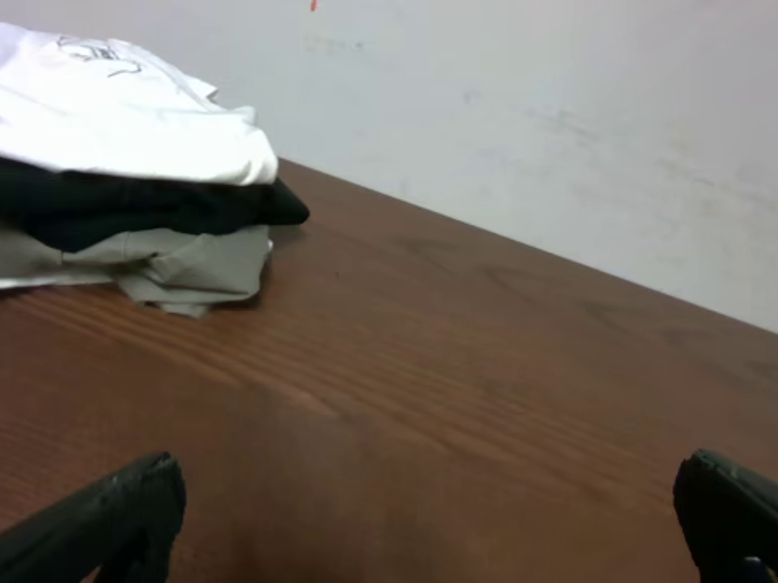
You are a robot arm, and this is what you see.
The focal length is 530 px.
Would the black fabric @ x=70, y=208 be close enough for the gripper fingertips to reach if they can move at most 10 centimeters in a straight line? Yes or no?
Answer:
no
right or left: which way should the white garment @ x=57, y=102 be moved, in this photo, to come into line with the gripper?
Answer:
right
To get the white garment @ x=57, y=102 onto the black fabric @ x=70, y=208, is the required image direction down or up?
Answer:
down
